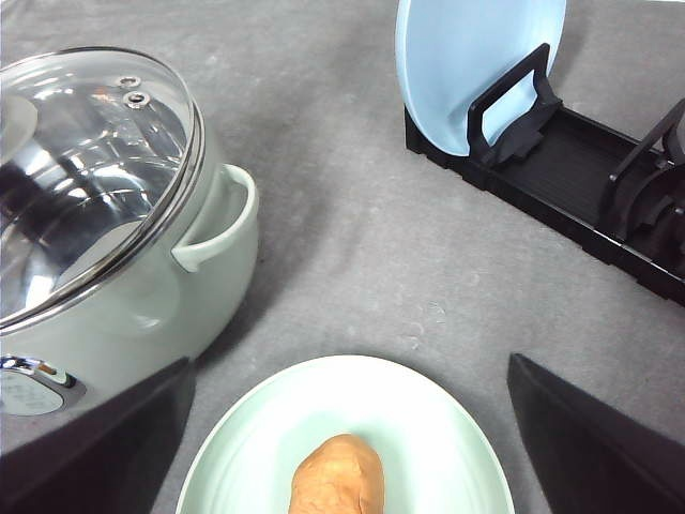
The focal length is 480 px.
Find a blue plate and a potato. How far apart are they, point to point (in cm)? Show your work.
Blue plate: at (455, 45), depth ≈ 40.3 cm
Potato: at (338, 481), depth ≈ 26.2 cm
Offset across the image ≈ 31.0 cm
Depth offset = 40.3 − 26.2 = 14.1 cm
Distance = √(offset across the image² + depth offset²) = √(31.0² + 14.1²) = 34.1 cm
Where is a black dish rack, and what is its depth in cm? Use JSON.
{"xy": [610, 192], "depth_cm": 34.2}
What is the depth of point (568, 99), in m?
0.488
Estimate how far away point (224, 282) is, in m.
0.336
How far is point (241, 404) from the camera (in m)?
0.326
